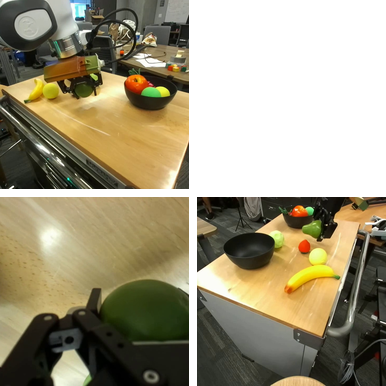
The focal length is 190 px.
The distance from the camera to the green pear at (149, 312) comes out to 111 mm.
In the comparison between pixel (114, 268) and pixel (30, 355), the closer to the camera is pixel (30, 355).
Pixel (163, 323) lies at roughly 107 mm from the camera.
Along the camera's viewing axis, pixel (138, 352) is 76 mm out.
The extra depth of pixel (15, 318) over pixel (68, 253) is 78 mm.
